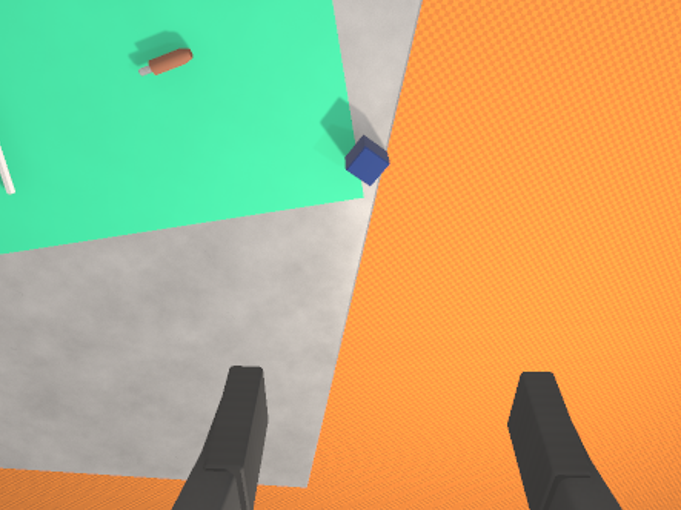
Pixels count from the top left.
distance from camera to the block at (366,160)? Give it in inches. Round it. 18 in.
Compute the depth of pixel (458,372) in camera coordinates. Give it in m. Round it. About 1.54 m.
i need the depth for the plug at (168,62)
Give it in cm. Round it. I'd say 41 cm.
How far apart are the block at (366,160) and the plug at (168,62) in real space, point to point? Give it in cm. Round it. About 17 cm apart.
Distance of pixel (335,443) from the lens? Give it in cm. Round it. Estimated at 170 cm.
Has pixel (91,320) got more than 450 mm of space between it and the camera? Yes
